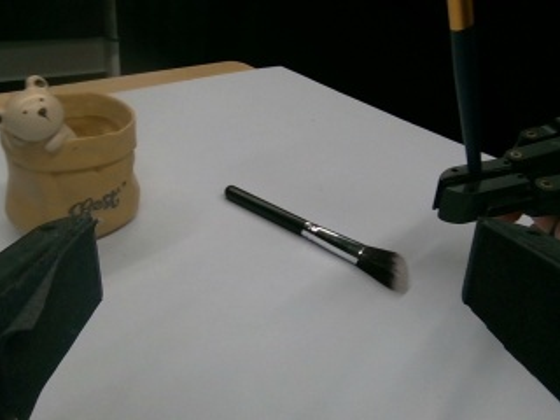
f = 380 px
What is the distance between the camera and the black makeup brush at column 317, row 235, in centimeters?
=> 28.6 centimeters
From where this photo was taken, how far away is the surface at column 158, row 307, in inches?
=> 8.5 inches
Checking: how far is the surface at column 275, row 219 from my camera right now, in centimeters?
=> 29.6 centimeters
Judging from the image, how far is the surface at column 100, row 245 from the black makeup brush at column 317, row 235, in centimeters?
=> 15.3 centimeters
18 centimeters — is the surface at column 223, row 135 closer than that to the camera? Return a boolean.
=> false
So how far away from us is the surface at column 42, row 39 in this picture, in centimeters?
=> 145.3 centimeters
